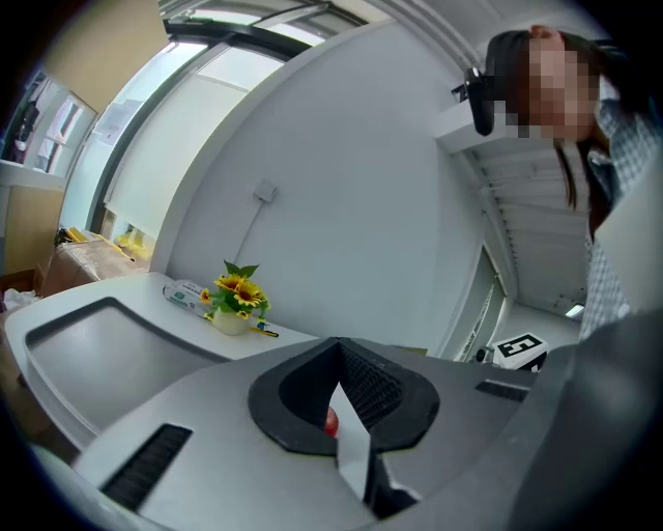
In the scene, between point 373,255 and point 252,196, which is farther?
point 373,255

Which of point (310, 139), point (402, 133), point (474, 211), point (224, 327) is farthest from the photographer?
point (474, 211)

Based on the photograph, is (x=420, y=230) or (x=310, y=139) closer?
(x=310, y=139)

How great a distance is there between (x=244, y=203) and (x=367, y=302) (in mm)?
803

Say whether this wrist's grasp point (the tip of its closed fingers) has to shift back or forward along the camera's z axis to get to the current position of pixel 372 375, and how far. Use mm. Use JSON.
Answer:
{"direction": "back", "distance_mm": 40}

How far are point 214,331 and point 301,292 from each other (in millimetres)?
417

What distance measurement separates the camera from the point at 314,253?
73.3 centimetres

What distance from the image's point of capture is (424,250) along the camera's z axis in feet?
3.316

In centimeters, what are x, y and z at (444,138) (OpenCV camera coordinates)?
(88.6, -100.1, 89.4)

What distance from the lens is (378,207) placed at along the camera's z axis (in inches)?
32.45

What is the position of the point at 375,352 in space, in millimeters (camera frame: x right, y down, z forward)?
(25, 53, 85)

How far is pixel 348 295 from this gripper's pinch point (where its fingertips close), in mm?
731

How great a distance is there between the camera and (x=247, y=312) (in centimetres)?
39.5

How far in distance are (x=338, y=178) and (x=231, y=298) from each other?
686 mm

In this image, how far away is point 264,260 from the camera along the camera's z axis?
65.8 centimetres

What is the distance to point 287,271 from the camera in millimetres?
699

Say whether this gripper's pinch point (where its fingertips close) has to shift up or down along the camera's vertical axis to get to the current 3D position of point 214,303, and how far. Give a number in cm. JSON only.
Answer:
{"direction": "down", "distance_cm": 6.2}

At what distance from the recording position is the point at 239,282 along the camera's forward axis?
411 millimetres

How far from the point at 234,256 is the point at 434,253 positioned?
1.273m

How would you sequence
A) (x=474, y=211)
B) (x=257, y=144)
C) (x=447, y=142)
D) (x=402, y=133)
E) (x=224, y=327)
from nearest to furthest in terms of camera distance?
1. (x=224, y=327)
2. (x=257, y=144)
3. (x=402, y=133)
4. (x=447, y=142)
5. (x=474, y=211)

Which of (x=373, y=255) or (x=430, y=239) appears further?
(x=430, y=239)

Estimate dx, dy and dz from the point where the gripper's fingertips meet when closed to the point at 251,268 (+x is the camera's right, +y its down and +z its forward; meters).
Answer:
(-0.282, -0.038, 0.371)

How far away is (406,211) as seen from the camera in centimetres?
90.0

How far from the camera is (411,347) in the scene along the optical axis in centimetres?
113.5

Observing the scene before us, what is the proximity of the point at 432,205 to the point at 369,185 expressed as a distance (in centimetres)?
56.1

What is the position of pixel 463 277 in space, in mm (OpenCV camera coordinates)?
(1333, 146, 1344)

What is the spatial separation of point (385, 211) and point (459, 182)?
3.283 feet
